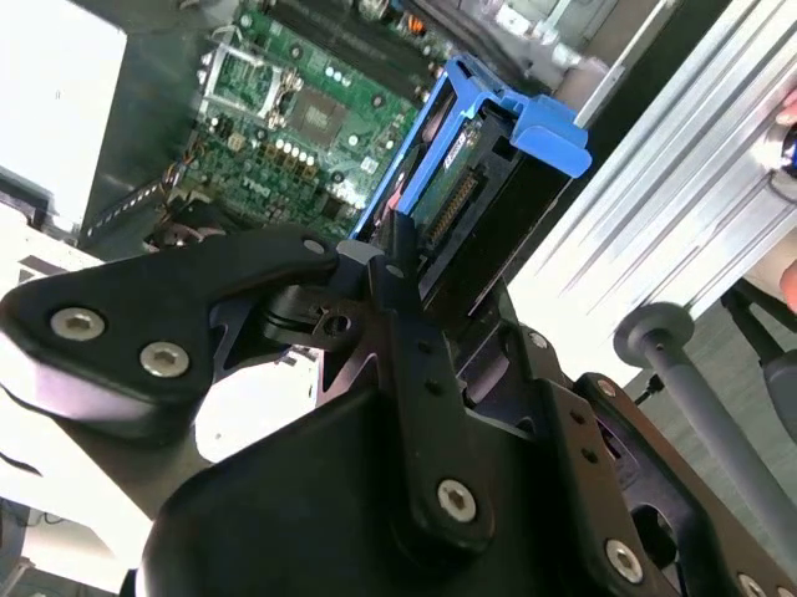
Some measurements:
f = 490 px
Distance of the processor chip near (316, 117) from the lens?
~16.4 in
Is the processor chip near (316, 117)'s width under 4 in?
Yes
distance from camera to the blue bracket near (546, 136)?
~4.6 in
